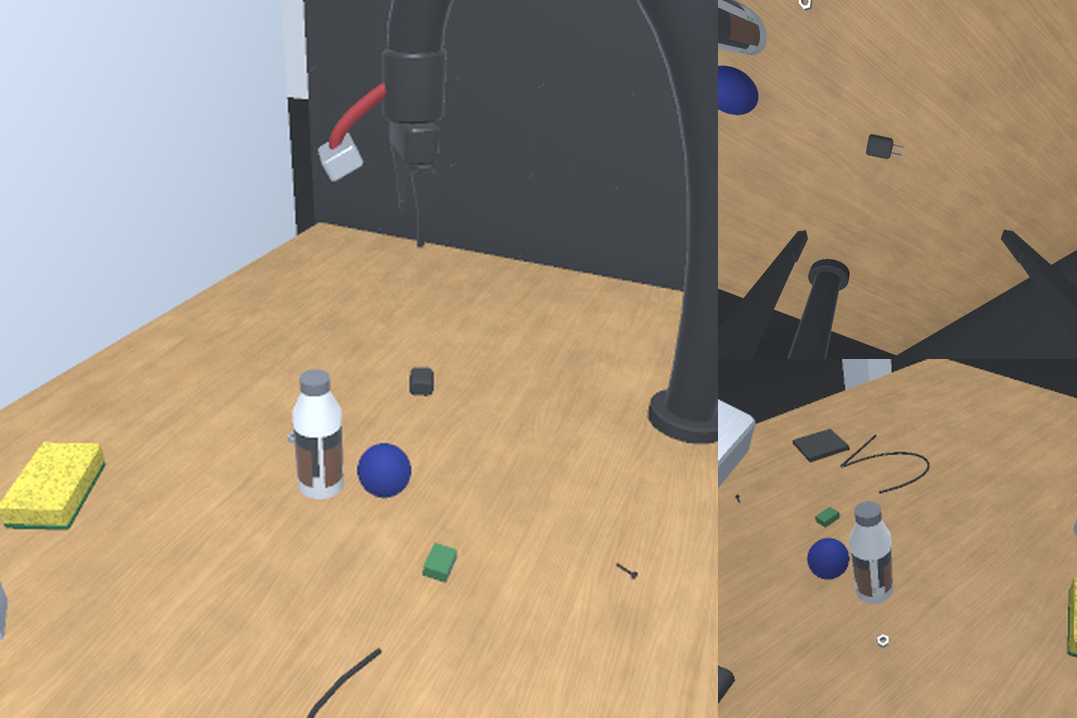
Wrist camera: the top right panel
Going by the hand-eye camera, the hand must shift toward the ball up.
The nut is at a depth of 22.2 cm.
The gap from the gripper tips to the plug is around 19.2 cm.
The sideways correction needed to align the end effector with the nut is 10.0 cm left.
The TCP must translate sideways to align with the ball, by 18.8 cm left.
The scene depth at the ball is 22.2 cm.
